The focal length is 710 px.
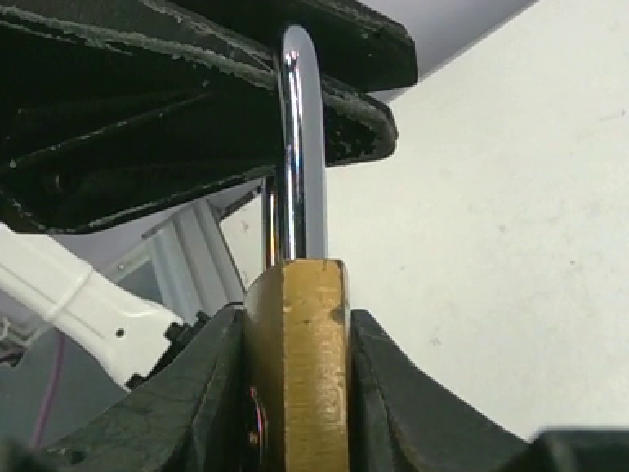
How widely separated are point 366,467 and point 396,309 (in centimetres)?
55.2

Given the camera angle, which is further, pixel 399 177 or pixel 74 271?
pixel 399 177

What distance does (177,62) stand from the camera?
4.64 inches

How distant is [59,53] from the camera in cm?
11.6

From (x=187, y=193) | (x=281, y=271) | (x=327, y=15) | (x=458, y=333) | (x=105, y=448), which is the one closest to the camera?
(x=105, y=448)

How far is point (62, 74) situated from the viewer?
0.121 meters

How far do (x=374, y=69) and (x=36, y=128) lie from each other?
65mm

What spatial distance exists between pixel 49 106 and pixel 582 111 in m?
0.619

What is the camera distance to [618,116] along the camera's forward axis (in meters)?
0.643

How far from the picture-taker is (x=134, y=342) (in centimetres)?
52.1

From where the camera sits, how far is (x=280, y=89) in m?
0.126

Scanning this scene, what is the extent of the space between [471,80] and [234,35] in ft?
2.180

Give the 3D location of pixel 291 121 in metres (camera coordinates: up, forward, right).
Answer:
(0.020, 0.125, -0.004)

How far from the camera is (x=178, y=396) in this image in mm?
92

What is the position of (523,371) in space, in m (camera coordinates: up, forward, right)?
(-0.106, 0.558, 0.164)

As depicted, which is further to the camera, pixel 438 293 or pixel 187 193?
pixel 438 293

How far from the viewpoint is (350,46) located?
0.436ft

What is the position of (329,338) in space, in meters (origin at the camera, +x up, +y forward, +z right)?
(-0.014, 0.101, 0.002)

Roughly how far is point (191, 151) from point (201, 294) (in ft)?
2.092

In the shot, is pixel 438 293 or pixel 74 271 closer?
pixel 74 271

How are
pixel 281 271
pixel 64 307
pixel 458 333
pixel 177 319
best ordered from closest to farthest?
pixel 281 271 → pixel 64 307 → pixel 177 319 → pixel 458 333

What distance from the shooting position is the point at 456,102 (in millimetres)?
745

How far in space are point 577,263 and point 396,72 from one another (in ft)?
1.617
